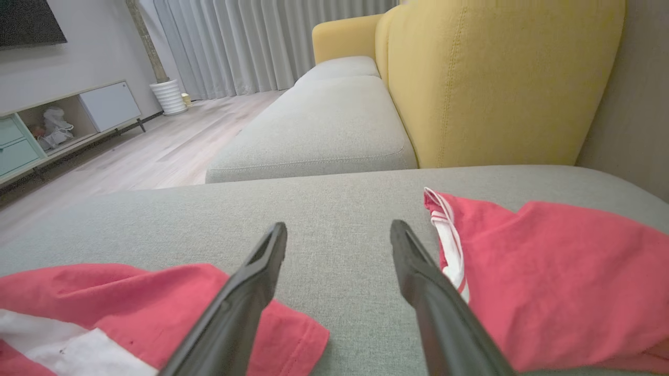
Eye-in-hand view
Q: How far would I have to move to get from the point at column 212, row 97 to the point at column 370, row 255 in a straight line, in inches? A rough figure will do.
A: roughly 169 in
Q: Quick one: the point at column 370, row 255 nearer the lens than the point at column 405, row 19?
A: yes
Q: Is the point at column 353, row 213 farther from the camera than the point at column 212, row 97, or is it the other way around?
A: the point at column 212, row 97
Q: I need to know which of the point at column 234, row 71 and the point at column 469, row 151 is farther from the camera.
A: the point at column 234, row 71
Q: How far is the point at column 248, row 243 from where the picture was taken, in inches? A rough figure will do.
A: roughly 12 in
